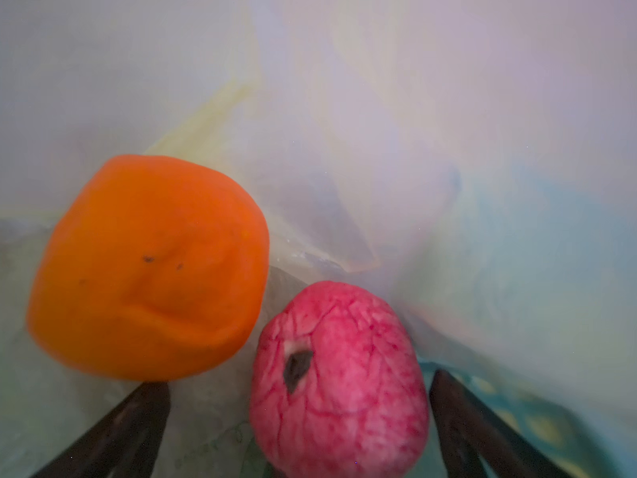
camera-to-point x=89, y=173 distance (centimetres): 13.0
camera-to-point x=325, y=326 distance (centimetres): 9.4
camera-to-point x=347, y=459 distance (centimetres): 7.5
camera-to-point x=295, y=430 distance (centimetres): 8.1
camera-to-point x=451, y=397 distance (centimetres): 8.6
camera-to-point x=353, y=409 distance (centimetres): 7.9
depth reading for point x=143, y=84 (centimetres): 16.9
